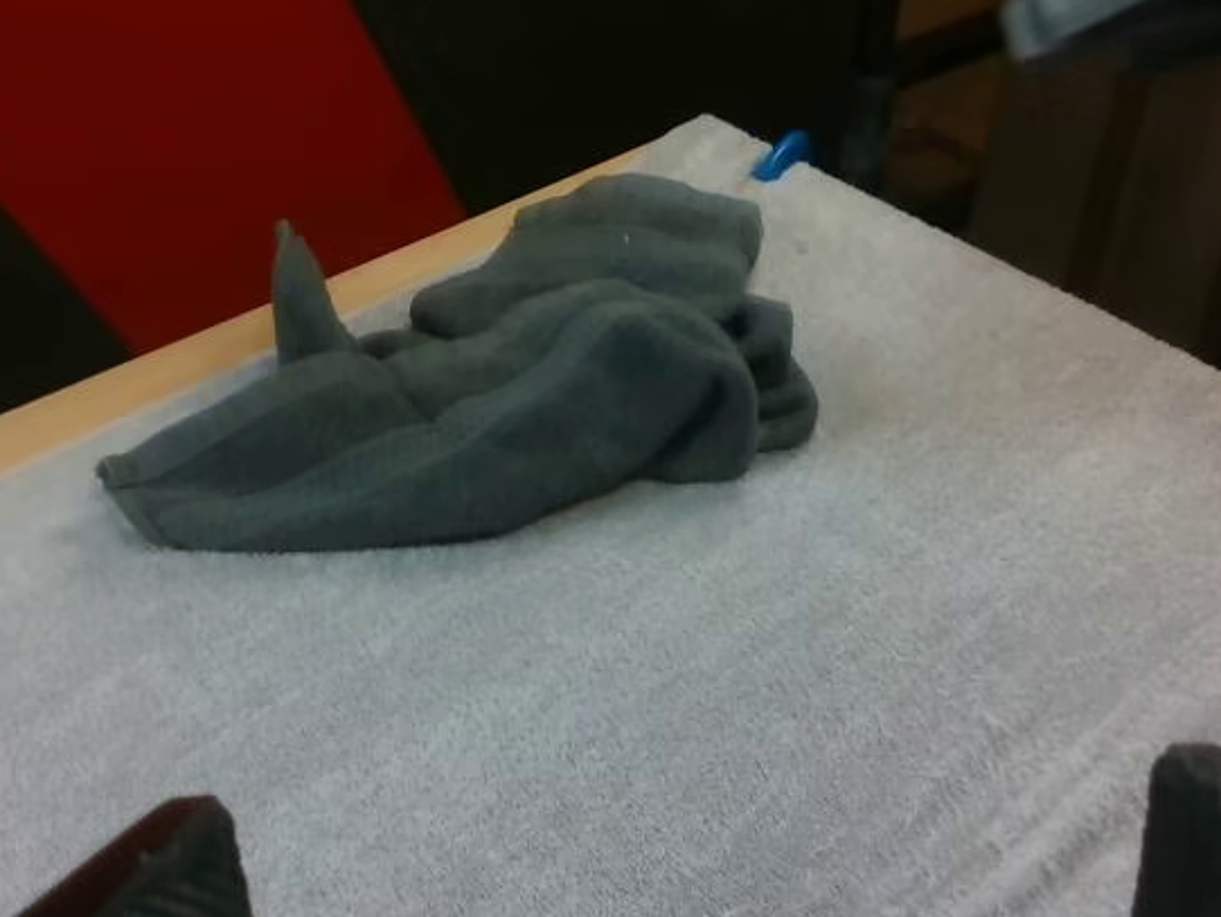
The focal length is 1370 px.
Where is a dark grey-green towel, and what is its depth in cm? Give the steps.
Position in the image: (604, 354)
Endpoints: (206, 410), (791, 320)
Span in the image = sqrt((791 - 206)**2 + (410 - 320)**2) = 592 px
Real span ~ 25.8 cm
Distance = focal length * real span / span in the image = 1370 * 25.8 / 592 = 59.7 cm
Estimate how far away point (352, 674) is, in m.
0.515
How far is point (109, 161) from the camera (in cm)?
94.5
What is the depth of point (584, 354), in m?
0.597
